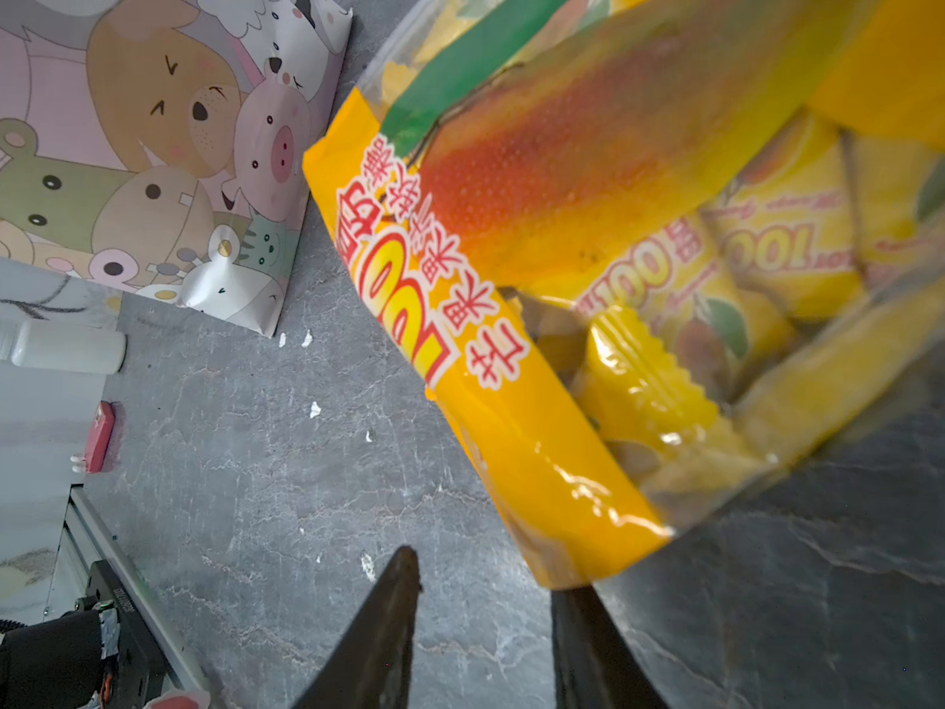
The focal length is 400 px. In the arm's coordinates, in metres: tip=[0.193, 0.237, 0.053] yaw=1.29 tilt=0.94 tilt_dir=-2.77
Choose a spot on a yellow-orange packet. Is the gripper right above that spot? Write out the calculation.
Yellow-orange packet: at (541, 257)
Where the gripper would land: (564, 535)
Offset right in the picture ≈ 0.028 m, ignoring height (the point only appears left of the landing spot because of the viewpoint)
Offset up in the picture ≈ 0.061 m
Picture right, in the arm's axes = (cos(yaw), sin(yaw)) = (cos(1.29), sin(1.29)) = (0.277, 0.961)
Picture up, in the arm's axes = (-sin(yaw), cos(yaw)) = (-0.961, 0.277)
Move = offset right × picture right + offset up × picture up = 0.028 × (0.277, 0.961) + 0.061 × (-0.961, 0.277) = (-0.051, 0.044) m
Target = tip + move = (0.193, 0.237) + (-0.051, 0.044) = (0.142, 0.281) m
Length of the move = √((-0.051)² + 0.044²) = 0.067 m
Lined up (within 0.02 m)? 0.067 ≥ 0.02, so no
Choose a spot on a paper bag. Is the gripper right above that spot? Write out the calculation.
Paper bag: at (143, 154)
Where the gripper would land: (564, 535)
Offset right in the picture ≈ -0.140 m
Offset up in the picture ≈ 0.139 m
Picture right, in the arm's axes = (cos(yaw), sin(yaw)) = (cos(1.29), sin(1.29)) = (0.277, 0.961)
Picture up, in the arm's axes = (-sin(yaw), cos(yaw)) = (-0.961, 0.277)
Move = offset right × picture right + offset up × picture up = -0.140 × (0.277, 0.961) + 0.139 × (-0.961, 0.277) = (-0.172, -0.096) m
Target = tip + move = (0.193, 0.237) + (-0.172, -0.096) = (0.021, 0.141) m
Length of the move = √((-0.172)² + (-0.096)²) = 0.197 m
Lined up (within 0.02 m)? 0.197 ≥ 0.02, so no
